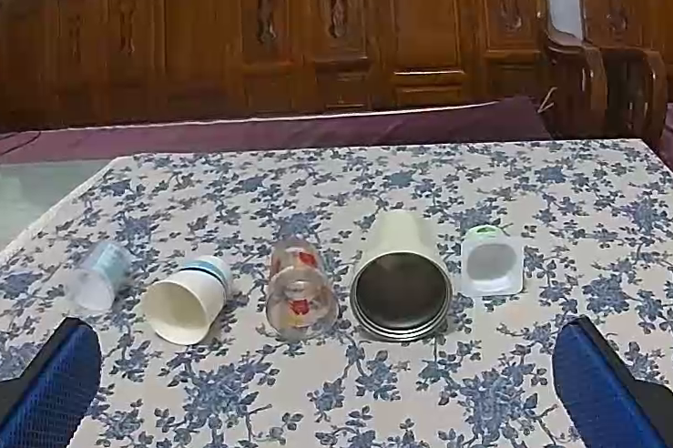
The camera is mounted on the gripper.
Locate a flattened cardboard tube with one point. Flattened cardboard tube not found
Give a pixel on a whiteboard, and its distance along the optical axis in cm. Not in frame
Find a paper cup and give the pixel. column 189, row 299
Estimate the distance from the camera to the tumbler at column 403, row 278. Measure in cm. 50
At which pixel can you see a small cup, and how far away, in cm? column 492, row 259, 53cm
